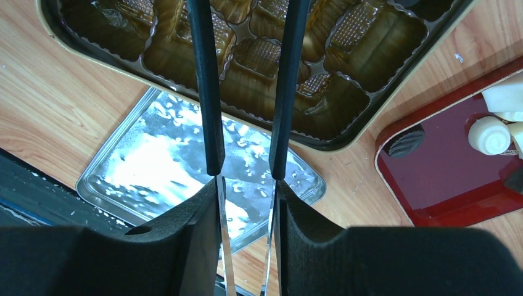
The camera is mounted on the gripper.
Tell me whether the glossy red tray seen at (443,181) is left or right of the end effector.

right

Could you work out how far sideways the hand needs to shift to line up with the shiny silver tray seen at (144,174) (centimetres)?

left 10.5 cm

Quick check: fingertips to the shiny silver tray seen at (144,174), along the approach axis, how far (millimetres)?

about 64 mm

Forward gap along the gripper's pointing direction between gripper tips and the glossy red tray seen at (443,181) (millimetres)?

about 65 mm

